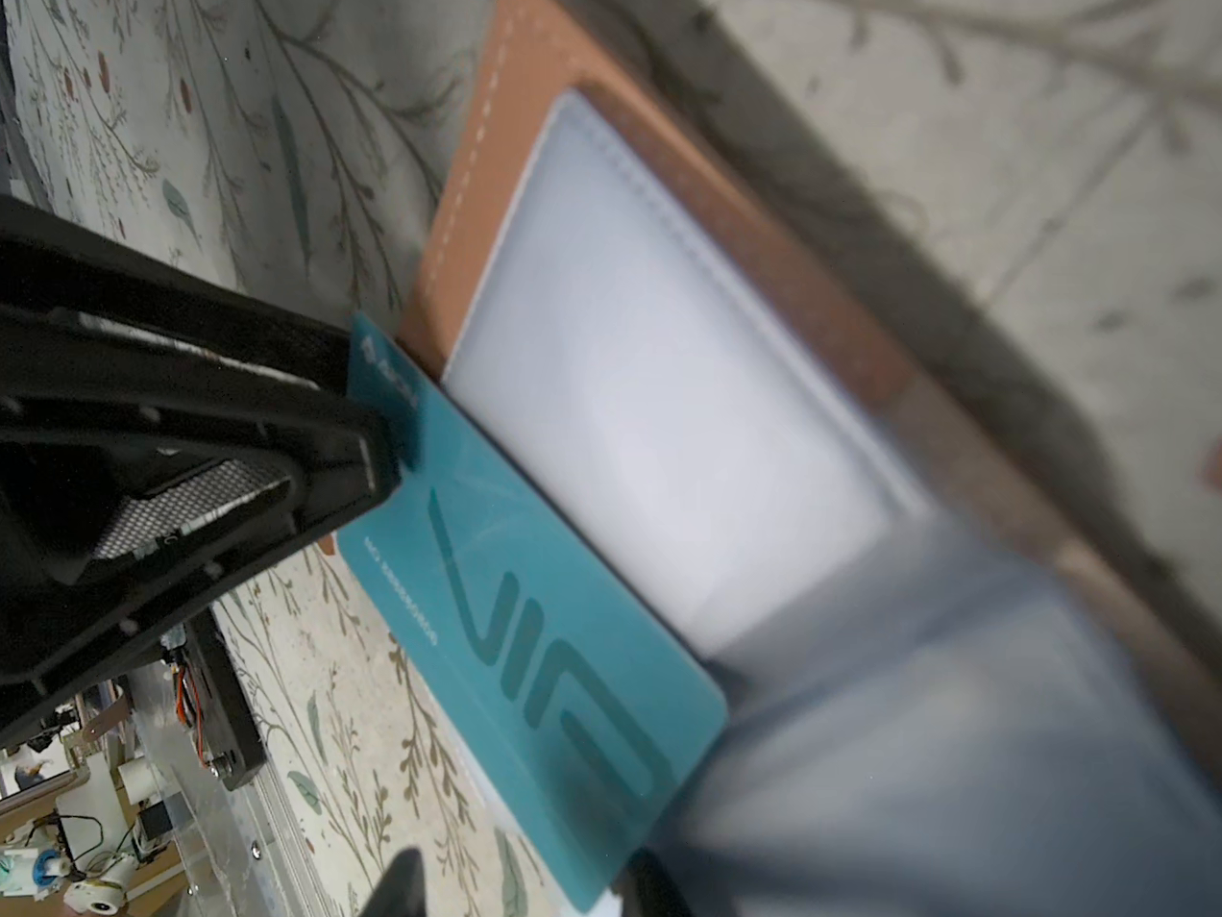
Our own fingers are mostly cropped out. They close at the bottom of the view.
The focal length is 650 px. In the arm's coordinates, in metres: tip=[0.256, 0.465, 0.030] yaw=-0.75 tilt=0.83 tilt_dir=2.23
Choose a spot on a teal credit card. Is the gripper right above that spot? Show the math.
Teal credit card: at (538, 638)
Where the gripper would land: (592, 845)
Gap right in the picture: about -0.014 m
Gap up in the picture: about 0.029 m
Picture right, in the arm's axes = (cos(yaw), sin(yaw)) = (cos(-0.75), sin(-0.75)) = (0.732, -0.682)
Picture up, in the arm's axes = (-sin(yaw), cos(yaw)) = (0.682, 0.732)
Move = gap right * picture right + gap up * picture up = -0.014 * (0.732, -0.682) + 0.029 * (0.682, 0.732) = (0.010, 0.031) m
New position = tip + move = (0.256, 0.465) + (0.010, 0.031) = (0.266, 0.496) m
Length of the move = sqrt(0.010^2 + 0.031^2) = 0.033 m
Lined up (within 0.02 m)? 0.033 >= 0.02, so no
